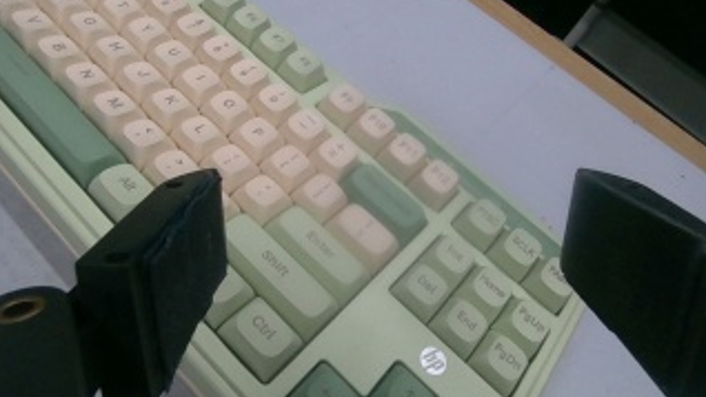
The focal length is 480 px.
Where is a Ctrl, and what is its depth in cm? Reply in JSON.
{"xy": [265, 342], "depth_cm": 15.2}
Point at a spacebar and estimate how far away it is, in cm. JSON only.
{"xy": [9, 69], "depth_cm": 18.4}
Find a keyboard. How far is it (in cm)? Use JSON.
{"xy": [116, 72], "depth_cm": 20.4}
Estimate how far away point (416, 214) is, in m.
0.199
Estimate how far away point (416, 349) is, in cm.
17.3
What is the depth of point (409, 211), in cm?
19.9
